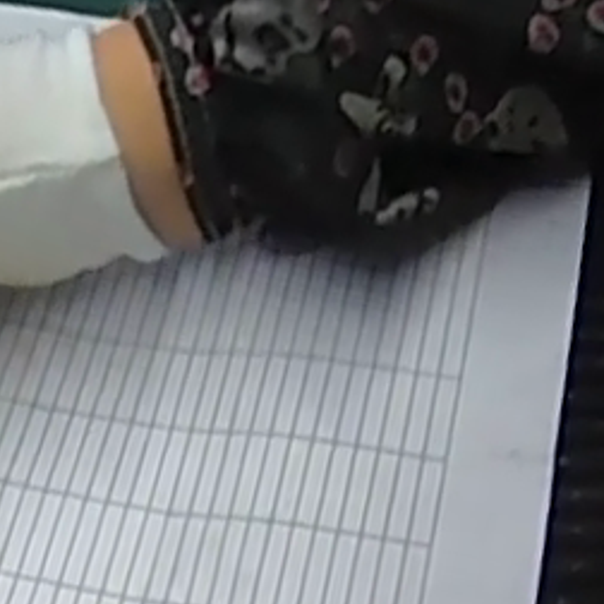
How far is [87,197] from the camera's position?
0.28m

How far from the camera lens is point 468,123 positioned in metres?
0.30

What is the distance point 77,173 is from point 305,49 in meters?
0.05

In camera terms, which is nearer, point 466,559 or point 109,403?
point 466,559

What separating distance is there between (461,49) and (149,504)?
0.12 m

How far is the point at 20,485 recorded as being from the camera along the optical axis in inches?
12.26

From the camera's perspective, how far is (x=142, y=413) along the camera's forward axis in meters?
0.32

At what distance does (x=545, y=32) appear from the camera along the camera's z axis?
0.961ft

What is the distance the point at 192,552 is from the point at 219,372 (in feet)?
0.14

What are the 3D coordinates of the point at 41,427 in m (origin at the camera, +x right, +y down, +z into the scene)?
(-0.059, 0.029, 0.320)

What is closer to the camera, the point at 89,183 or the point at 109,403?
the point at 89,183

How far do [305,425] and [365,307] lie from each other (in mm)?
33

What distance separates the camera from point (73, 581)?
0.979 feet

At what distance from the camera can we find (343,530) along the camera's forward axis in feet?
0.97

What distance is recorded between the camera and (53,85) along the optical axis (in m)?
0.28

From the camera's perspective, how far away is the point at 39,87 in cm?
28.1

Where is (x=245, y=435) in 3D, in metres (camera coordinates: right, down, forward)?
(-0.012, 0.029, 0.313)

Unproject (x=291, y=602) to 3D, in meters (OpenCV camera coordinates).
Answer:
(-0.002, 0.061, 0.288)

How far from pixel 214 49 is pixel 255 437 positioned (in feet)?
0.28
